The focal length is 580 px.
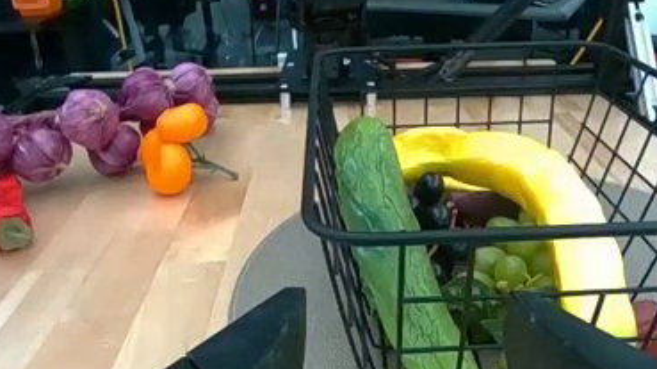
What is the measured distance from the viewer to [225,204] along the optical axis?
1.612ft

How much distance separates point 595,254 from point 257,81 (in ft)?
1.92

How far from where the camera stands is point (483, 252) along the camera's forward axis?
304mm

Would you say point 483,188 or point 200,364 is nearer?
point 200,364

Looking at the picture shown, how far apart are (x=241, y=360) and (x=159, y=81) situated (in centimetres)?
51.8

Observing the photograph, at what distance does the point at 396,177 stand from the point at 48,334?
228 millimetres

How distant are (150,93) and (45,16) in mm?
1598

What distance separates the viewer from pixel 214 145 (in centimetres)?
61.7

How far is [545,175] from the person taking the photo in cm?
32.0

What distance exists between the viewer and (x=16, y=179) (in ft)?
1.64

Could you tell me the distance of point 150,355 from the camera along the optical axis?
0.33 metres

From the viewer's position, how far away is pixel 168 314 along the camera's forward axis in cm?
35.9

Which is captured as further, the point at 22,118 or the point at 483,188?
the point at 22,118

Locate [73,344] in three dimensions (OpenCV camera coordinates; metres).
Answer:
(-0.149, 0.094, 0.338)

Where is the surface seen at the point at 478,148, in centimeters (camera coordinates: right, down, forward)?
(9.2, -2.2, 35.2)

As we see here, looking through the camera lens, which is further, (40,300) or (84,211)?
(84,211)

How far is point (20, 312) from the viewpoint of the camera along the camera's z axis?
36.9 centimetres

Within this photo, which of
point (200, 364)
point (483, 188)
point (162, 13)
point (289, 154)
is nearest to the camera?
point (200, 364)

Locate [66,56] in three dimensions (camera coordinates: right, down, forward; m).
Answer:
(-0.946, -0.462, 2.154)

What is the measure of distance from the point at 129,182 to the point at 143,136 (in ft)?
0.15

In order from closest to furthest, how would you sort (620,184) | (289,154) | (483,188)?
(483,188) → (620,184) → (289,154)

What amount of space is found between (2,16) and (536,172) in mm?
1958

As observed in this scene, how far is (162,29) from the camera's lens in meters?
3.21
